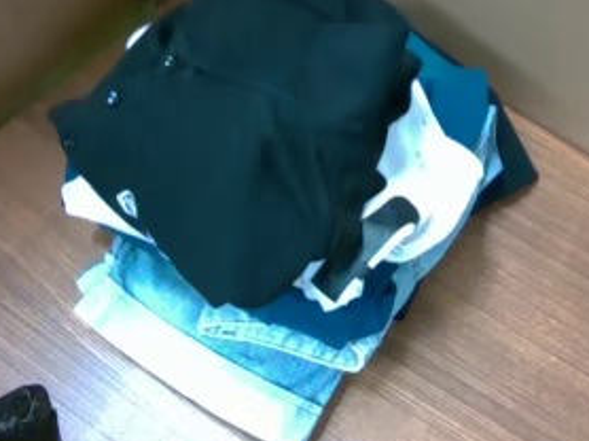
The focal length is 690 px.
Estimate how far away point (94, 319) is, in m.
0.488
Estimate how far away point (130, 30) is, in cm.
67.3
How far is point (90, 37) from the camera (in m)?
0.648
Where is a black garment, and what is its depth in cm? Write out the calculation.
Pixel: (223, 136)
Endpoints: (147, 234), (393, 7)
Apparent size = √((393 − 147)² + (234 − 7)²) = 335 px
Real size ≈ 19.8 cm
Distance from the camera = focal length × real size / apparent size = 690 × 19.8 / 335 = 40.8 cm
